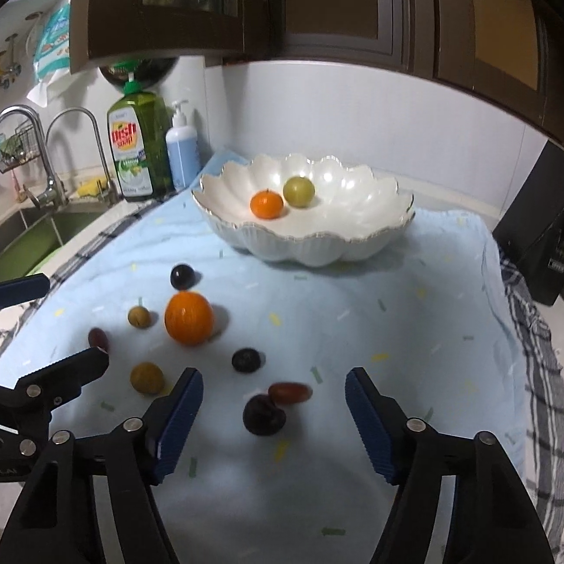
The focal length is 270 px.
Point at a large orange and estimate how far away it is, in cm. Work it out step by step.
Pixel: (189, 318)
Edges: (189, 291), (189, 345)
Span in the image = 345 - 291 = 54 px
Actual span ~ 4.4 cm
Depth = focal length * actual span / span in the image = 270 * 4.4 / 54 = 22.0 cm
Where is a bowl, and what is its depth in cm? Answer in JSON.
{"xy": [358, 212], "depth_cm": 36.4}
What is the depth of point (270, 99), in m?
0.369
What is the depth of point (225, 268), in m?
0.296
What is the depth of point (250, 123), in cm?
41.1
